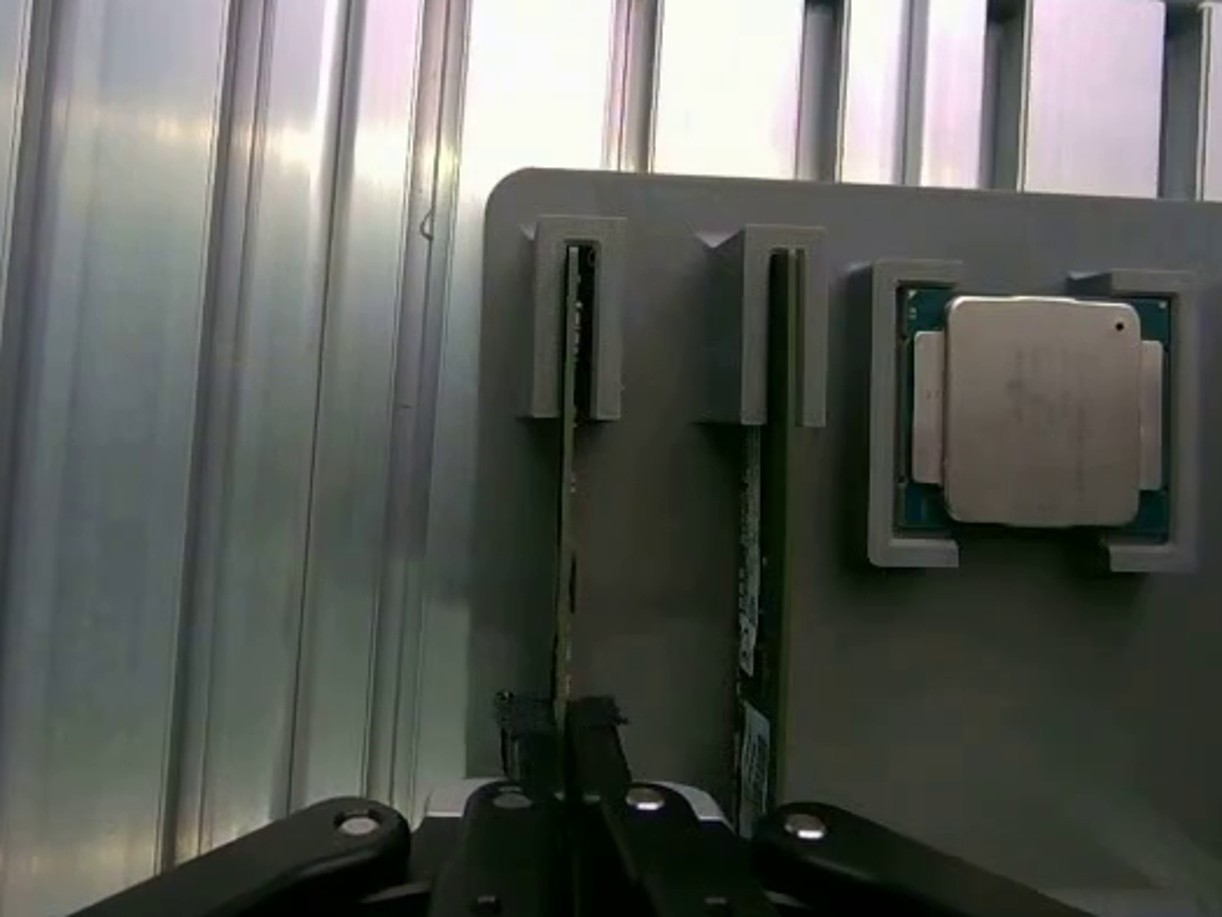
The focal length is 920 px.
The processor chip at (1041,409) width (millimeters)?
52 millimeters.
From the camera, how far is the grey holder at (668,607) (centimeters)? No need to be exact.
18 centimeters.
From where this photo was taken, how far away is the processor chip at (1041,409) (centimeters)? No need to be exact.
17 centimeters.
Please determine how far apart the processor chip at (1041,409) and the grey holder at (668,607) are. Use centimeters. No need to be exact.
8 centimeters.
